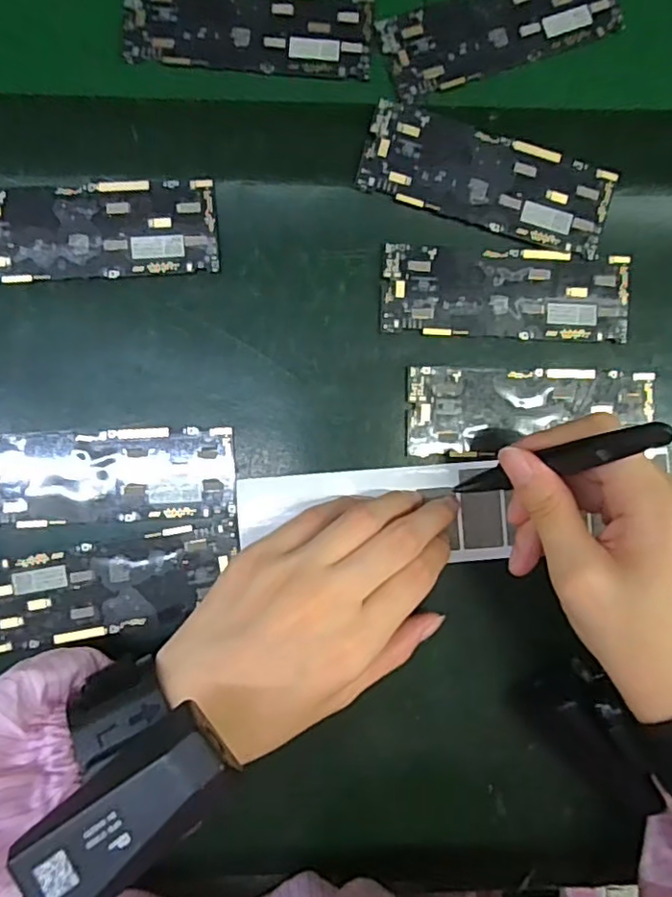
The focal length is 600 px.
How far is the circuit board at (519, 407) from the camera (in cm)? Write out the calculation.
Edges: (404, 411), (655, 411)
Real span: about 12.6 cm
Span in pixels = 655 - 404 = 251 px
Depth = focal length * real span / span in pixels = 600 * 12.6 / 251 = 30.1 cm
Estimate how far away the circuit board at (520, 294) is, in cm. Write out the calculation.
Edges: (380, 288), (630, 299)
Real span: about 12.5 cm
Span in pixels = sqrt((630 - 380)^2 + (299 - 288)^2) = 250 px
Depth = focal length * real span / span in pixels = 600 * 12.5 / 250 = 30.0 cm
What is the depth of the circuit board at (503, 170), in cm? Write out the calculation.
Edges: (364, 144), (605, 220)
Real span: about 12.5 cm
Span in pixels = sqrt((605 - 364)^2 + (220 - 144)^2) = 253 px
Depth = focal length * real span / span in pixels = 600 * 12.5 / 253 = 29.6 cm
